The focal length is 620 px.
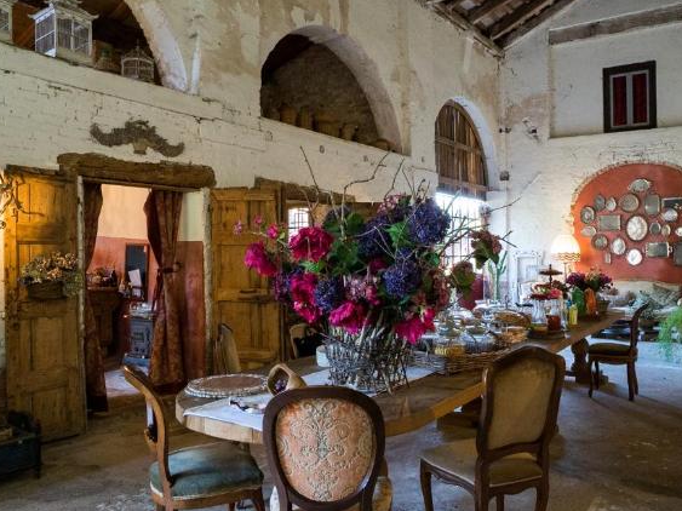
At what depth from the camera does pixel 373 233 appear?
8.10 ft

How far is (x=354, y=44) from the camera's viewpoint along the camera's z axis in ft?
25.2

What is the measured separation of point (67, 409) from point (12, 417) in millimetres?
505

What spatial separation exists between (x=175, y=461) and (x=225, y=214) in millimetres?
3256

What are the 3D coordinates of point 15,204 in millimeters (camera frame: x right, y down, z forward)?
(-2233, -359, 4287)

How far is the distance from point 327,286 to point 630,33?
9.94 metres

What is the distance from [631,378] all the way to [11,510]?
15.3 feet

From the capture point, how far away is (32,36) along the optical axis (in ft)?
24.4

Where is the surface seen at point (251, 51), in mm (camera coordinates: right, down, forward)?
(-881, -2019, 6045)

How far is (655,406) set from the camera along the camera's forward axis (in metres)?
5.16

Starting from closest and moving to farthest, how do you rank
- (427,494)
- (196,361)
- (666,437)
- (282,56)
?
(427,494)
(666,437)
(196,361)
(282,56)

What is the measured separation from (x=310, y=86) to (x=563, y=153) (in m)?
4.72

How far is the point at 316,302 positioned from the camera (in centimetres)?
245

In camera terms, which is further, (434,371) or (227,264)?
(227,264)

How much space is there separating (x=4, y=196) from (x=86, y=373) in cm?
175

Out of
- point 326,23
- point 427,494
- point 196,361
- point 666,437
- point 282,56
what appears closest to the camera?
point 427,494

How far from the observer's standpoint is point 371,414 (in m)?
2.05

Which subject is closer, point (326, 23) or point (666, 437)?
point (666, 437)

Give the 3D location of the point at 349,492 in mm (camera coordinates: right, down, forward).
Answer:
(31, 806, 2135)

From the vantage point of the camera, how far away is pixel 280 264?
2.67 meters

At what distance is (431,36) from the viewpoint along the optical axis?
9.18 meters

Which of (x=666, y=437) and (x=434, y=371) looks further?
(x=666, y=437)

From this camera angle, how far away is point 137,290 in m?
8.32
